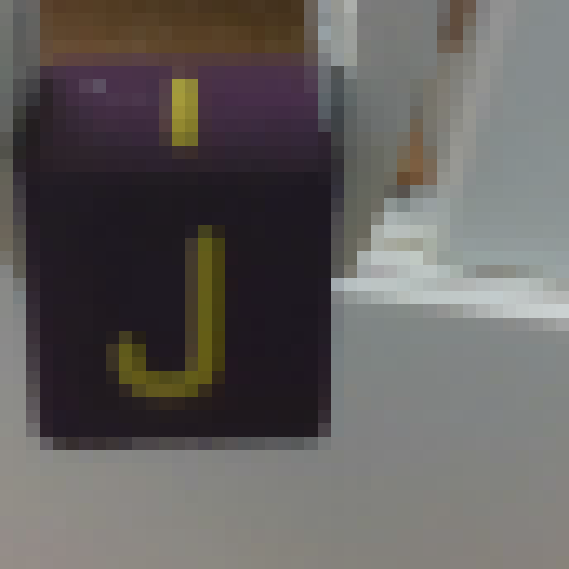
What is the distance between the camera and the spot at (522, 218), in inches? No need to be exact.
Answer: ~15 in
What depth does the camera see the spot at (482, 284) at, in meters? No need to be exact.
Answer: ~0.40 m
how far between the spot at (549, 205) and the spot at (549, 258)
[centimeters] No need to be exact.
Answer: ~2 cm
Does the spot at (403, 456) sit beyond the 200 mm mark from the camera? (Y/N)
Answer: Y
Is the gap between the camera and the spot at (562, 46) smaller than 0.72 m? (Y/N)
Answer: Y
